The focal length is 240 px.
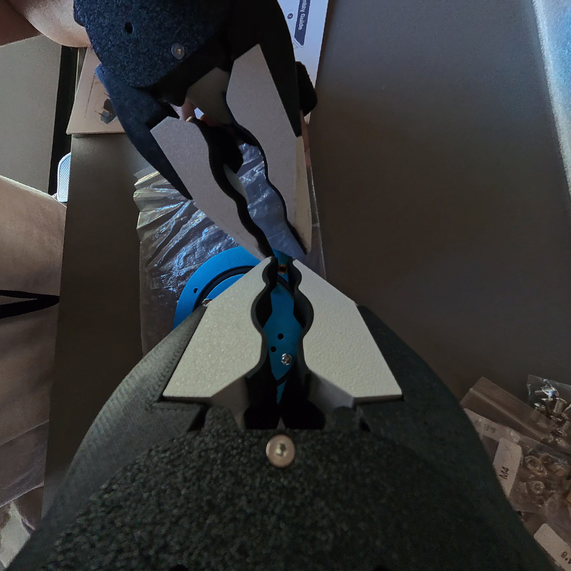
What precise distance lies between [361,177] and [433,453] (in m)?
0.18

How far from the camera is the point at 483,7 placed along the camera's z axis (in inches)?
6.82

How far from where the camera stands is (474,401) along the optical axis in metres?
0.15

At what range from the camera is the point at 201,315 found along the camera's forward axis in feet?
0.30

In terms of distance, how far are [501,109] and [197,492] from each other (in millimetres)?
257

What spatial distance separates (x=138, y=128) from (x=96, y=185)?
0.612 ft

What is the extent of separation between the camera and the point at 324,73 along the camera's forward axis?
0.662ft

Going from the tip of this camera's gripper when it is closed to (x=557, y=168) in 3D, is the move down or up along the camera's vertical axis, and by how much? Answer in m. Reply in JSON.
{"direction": "up", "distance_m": 0.059}

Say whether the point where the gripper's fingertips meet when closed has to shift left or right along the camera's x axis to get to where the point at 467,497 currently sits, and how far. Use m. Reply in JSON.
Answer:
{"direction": "right", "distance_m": 0.034}

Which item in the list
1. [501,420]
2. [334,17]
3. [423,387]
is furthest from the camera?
[334,17]

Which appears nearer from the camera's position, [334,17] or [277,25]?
[277,25]

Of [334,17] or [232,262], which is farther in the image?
[334,17]

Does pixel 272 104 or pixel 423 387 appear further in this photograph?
pixel 272 104

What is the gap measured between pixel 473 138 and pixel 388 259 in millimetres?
101

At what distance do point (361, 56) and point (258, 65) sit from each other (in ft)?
0.46

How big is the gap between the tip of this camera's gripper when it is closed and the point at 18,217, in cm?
34.2

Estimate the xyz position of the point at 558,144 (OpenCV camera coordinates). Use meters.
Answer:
(0.174, -0.090, 0.153)

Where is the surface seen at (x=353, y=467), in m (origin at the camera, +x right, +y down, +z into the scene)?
(0.013, 0.036, 0.047)

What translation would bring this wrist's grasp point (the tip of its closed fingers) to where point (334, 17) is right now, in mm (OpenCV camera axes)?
(43, -213, 52)

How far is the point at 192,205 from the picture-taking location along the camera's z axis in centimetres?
22.3

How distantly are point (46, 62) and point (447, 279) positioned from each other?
221.6 cm

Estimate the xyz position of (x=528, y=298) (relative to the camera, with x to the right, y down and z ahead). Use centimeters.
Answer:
(15.1, 0.8, 14.9)

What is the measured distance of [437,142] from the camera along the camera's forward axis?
6.80 inches

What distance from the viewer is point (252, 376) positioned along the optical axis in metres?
0.07

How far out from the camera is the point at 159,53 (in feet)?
0.36

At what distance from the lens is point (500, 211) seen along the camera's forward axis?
0.517 feet

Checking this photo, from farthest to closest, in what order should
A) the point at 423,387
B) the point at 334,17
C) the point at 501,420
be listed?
the point at 334,17
the point at 501,420
the point at 423,387
